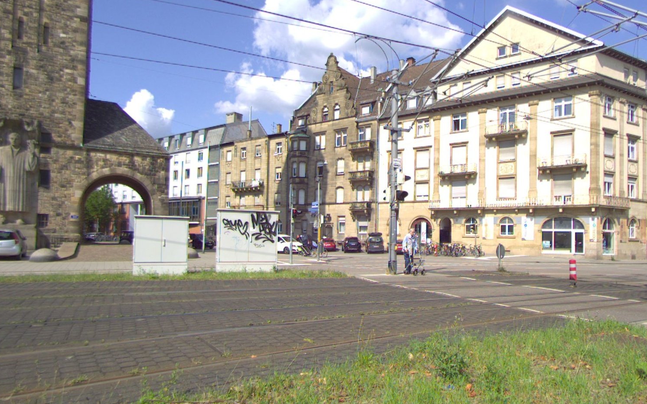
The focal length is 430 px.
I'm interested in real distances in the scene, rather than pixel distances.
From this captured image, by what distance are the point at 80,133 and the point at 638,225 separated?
48636mm

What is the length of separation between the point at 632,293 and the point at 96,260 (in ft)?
75.0

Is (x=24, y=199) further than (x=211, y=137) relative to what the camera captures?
No

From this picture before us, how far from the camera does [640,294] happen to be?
412 inches

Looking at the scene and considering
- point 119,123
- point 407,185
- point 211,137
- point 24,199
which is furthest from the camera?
point 211,137

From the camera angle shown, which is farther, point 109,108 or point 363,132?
point 363,132

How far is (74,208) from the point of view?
94.5 feet

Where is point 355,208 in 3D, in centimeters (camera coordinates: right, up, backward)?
(412, -74, -5320)

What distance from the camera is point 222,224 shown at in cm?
1432

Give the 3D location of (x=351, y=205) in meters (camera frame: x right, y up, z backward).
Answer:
(3.48, -0.39, -52.61)

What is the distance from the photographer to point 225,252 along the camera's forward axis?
1431 cm

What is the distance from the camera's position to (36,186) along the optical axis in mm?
28010

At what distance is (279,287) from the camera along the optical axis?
35.1ft

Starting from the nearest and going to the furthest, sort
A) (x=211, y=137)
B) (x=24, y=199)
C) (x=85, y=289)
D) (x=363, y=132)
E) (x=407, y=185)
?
(x=85, y=289) → (x=24, y=199) → (x=407, y=185) → (x=363, y=132) → (x=211, y=137)

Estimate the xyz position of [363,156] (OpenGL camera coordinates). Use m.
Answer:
(5.01, 5.40, -53.25)

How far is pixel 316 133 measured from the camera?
5835 cm

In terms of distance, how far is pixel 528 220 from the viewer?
40324 millimetres

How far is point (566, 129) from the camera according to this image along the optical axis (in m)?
38.9

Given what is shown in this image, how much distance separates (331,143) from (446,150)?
1593 centimetres

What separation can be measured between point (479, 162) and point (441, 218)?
746 cm

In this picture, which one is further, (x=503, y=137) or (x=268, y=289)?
(x=503, y=137)

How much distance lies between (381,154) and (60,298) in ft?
148

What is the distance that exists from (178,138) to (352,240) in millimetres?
46708
